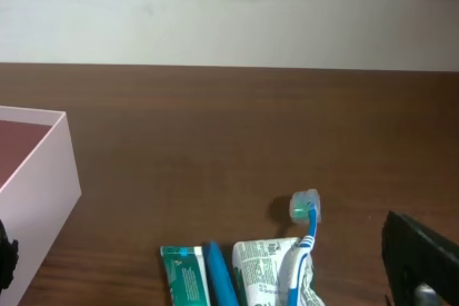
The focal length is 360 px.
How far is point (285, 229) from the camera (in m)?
0.313
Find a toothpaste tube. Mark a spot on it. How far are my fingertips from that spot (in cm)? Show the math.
Where the fingertips would meet: at (180, 239), depth ≈ 9.5 cm
Toothpaste tube: at (182, 258), depth ≈ 27.6 cm
Ahead = object depth - fingertip depth = 27.6 - 9.5 = 18.1 cm
Right of the fingertips ≈ 0.1 cm
Down from the fingertips ≈ 8.1 cm
Distance = √(ahead² + right² + down²) = √(18.1² + 0.1² + 8.1²) = 19.8 cm
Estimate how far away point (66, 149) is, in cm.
30.9
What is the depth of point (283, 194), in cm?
35.2
